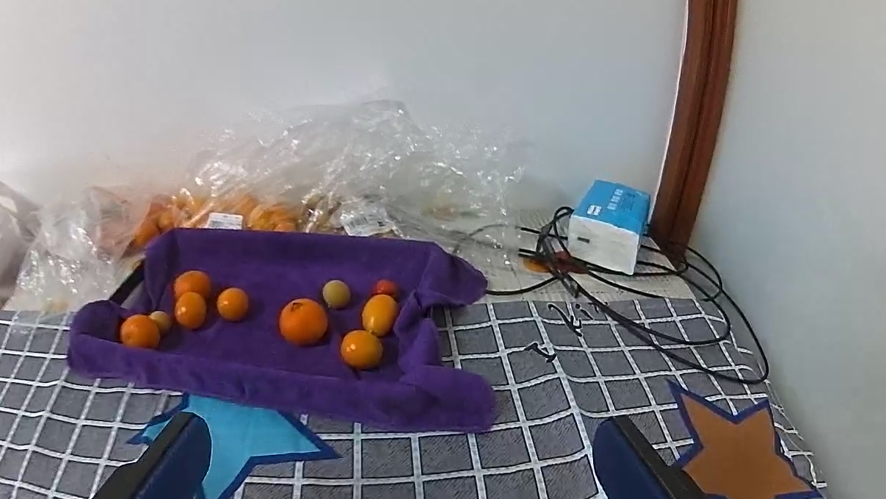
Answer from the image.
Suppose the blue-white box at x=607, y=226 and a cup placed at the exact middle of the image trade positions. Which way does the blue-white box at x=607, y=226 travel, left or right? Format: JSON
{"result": "left"}
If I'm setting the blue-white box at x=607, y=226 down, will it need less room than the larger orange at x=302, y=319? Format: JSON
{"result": "no"}
